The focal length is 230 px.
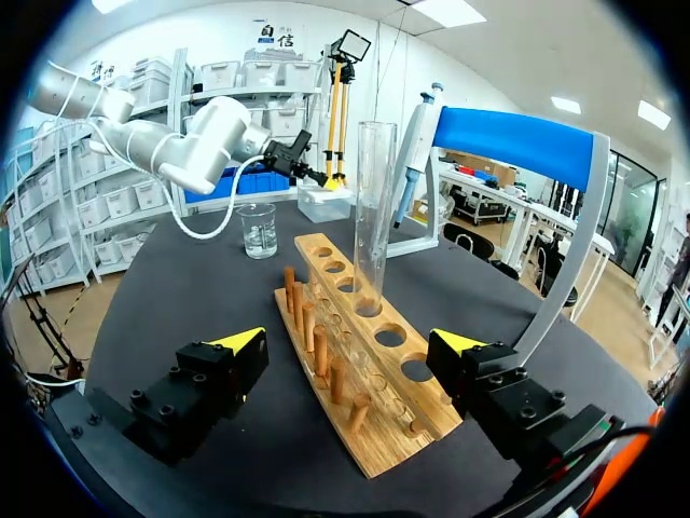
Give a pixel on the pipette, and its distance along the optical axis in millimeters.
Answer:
(415, 152), 279 millimeters

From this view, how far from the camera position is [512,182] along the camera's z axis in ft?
9.12

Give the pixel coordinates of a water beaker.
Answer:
(257,229)

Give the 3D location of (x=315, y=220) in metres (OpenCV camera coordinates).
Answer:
(-0.080, -0.074, 0.527)

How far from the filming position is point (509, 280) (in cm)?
34.9

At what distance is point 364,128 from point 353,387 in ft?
0.63

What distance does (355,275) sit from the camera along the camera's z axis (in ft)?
0.49

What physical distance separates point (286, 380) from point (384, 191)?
186mm

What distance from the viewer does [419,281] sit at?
344 millimetres

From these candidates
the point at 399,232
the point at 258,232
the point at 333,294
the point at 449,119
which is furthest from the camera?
the point at 399,232

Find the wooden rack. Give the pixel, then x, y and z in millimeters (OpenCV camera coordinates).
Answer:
(367,379), at (16, 113, 180)

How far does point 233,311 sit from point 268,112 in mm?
1604

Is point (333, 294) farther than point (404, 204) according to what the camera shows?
No

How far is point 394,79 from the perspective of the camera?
2162 mm

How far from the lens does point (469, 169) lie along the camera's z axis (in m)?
1.86

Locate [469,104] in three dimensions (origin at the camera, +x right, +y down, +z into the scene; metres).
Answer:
(2.017, -2.484, 2.824)

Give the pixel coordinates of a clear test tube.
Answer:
(374, 204)

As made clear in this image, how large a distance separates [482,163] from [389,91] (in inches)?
61.50

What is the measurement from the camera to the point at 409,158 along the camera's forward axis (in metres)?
0.29

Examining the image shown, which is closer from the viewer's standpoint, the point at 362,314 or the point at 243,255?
the point at 362,314

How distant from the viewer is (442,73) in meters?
2.37
